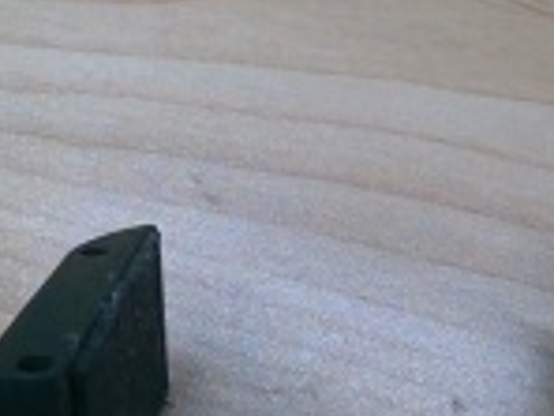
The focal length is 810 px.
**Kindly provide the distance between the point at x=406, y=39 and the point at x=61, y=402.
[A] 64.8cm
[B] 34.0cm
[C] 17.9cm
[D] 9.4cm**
[D]

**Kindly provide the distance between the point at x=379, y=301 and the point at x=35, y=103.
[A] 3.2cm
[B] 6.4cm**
[B]

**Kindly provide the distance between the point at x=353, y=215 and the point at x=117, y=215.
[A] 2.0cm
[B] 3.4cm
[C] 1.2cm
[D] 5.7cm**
[B]

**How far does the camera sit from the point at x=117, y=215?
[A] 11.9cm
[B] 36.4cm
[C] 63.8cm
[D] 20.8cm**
[A]

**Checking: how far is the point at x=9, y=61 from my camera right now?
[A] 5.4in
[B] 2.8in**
[A]

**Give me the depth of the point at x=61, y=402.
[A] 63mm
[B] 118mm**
[A]

